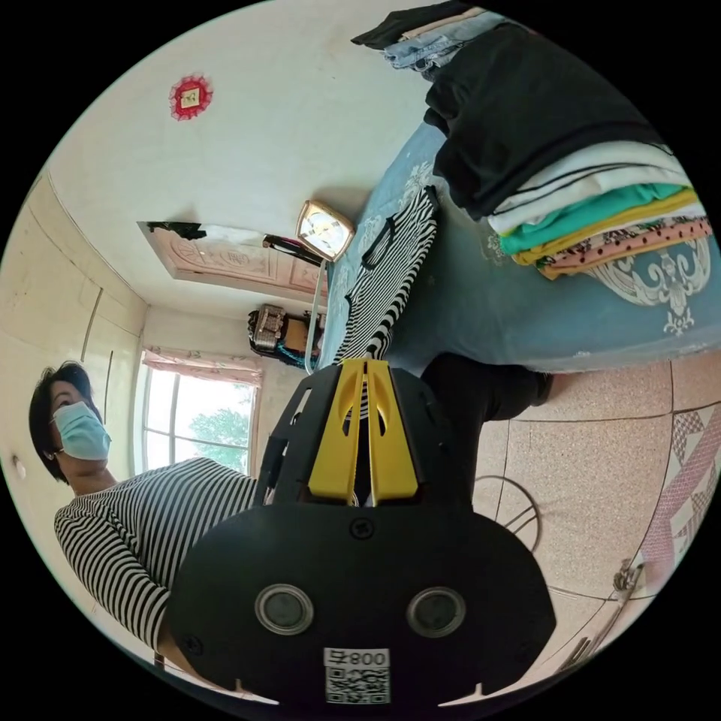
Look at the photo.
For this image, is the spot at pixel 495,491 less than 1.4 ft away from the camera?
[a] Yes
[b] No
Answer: [b] No
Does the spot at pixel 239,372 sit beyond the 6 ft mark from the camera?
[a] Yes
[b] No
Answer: [a] Yes
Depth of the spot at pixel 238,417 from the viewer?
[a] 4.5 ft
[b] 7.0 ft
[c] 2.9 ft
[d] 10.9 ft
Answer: [d] 10.9 ft
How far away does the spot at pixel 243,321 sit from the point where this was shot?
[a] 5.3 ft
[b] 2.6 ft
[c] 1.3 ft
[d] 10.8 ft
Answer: [d] 10.8 ft
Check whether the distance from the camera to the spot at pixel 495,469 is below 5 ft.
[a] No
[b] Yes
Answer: [b] Yes
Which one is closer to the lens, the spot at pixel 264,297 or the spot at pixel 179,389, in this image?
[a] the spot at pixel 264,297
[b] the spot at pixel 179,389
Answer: [a] the spot at pixel 264,297
